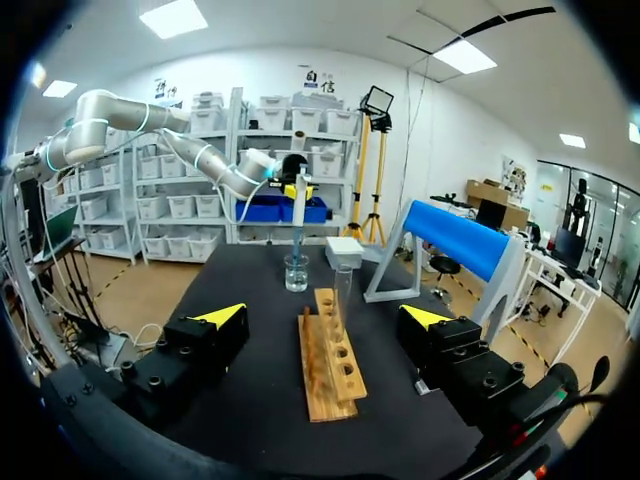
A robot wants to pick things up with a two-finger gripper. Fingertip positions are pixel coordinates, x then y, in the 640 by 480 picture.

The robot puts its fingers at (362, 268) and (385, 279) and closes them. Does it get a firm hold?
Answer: No

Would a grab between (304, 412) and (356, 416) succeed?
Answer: No

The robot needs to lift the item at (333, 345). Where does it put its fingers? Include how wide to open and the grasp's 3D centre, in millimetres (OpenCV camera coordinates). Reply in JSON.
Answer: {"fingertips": [[316, 283], [365, 286]], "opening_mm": 62, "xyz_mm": [21, 65, 262]}

